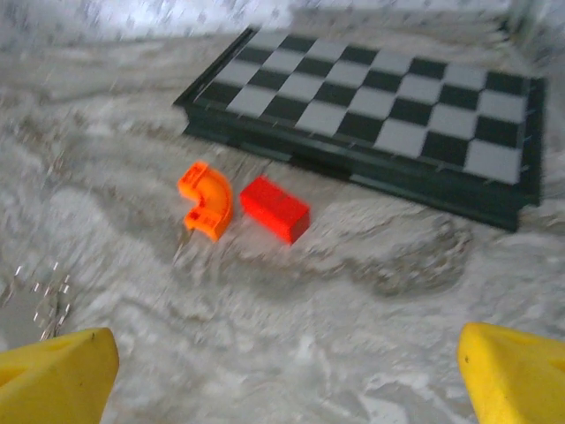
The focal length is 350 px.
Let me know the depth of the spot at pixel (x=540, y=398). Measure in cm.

6.6 cm

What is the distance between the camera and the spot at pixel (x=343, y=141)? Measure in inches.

12.7 in

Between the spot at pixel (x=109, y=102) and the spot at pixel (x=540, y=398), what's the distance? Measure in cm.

50.4 cm

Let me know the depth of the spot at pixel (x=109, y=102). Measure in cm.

44.7 cm

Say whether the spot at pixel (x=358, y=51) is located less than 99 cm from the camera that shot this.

yep

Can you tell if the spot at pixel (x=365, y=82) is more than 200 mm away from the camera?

yep

